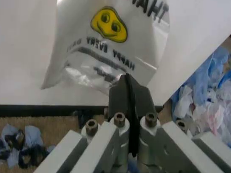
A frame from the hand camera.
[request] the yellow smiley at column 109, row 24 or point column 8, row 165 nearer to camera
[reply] yellow smiley at column 109, row 24
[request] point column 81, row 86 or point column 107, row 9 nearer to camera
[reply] point column 107, row 9
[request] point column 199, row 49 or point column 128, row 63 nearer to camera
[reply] point column 128, row 63
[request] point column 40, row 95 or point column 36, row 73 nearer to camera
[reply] point column 36, row 73
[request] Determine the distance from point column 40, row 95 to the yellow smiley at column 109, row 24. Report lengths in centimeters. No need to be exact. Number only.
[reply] 29
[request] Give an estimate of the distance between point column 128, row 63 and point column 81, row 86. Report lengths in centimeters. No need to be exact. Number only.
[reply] 19
